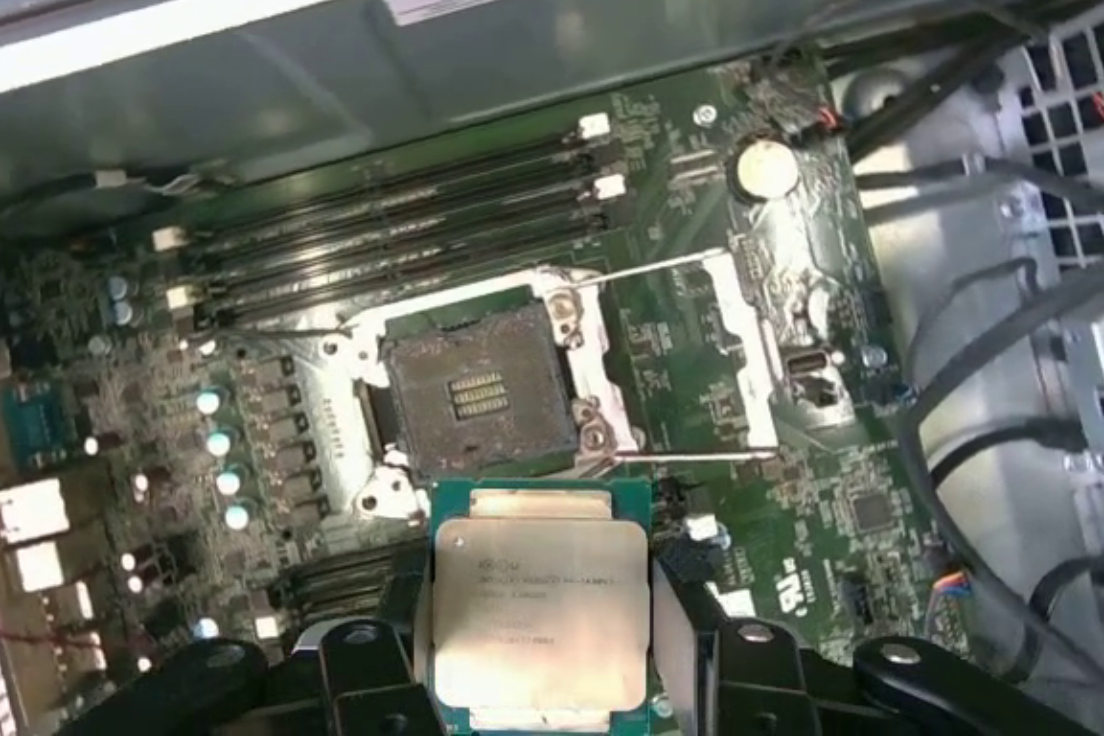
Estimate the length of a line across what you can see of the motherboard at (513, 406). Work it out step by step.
True size ≈ 29.9 cm
Opposite edges: (18, 486), (892, 345)
Size in the image = √((892 - 18)² + (486 - 345)²) = 885 px
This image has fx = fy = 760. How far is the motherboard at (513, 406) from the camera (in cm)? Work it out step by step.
Depth = focal length × true size / size in the image = 760 × 29.9 / 885 = 25.7 cm
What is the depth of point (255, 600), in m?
0.26
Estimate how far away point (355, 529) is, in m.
0.27
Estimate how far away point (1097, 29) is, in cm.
22.2
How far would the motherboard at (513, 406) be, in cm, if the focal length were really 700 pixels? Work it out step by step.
Depth = focal length × true size / size in the image = 700 × 29.9 / 885 = 23.6 cm
